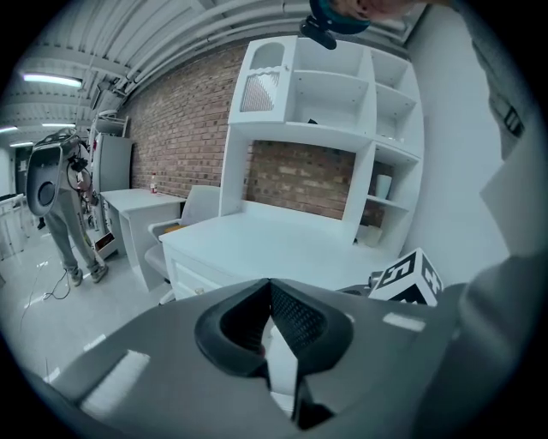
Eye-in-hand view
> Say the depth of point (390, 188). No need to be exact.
About 0.63m from the camera.
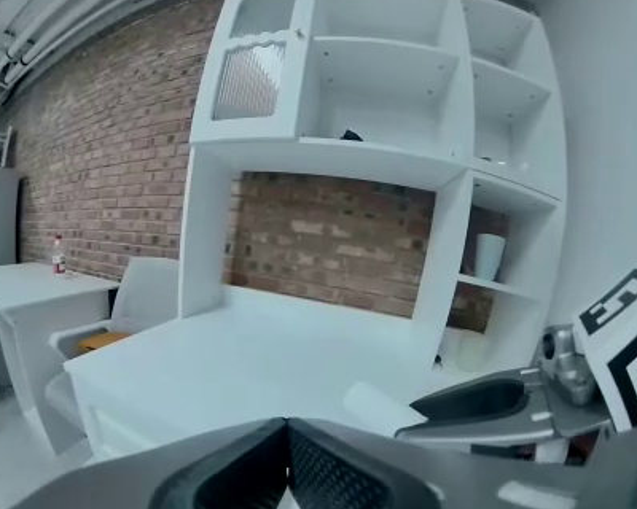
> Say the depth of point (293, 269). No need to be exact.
About 0.89m from the camera.
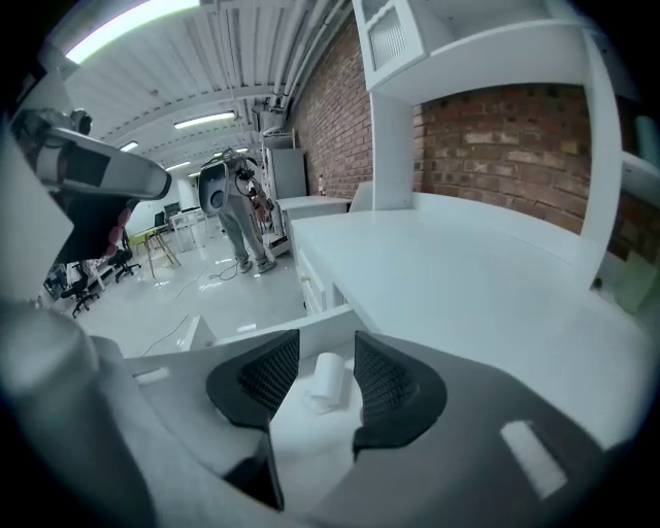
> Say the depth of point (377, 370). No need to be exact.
About 0.08m from the camera.
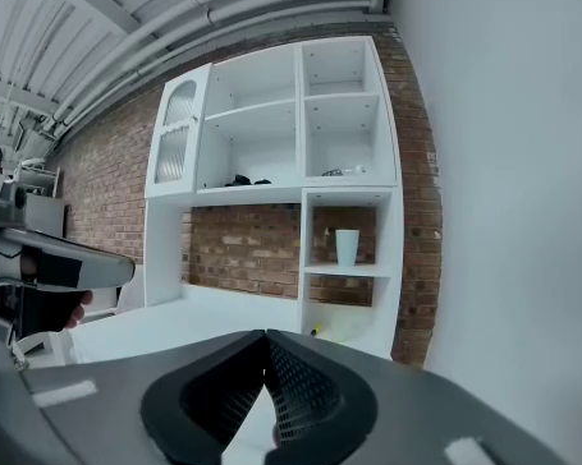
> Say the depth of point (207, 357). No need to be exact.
About 0.07m from the camera.
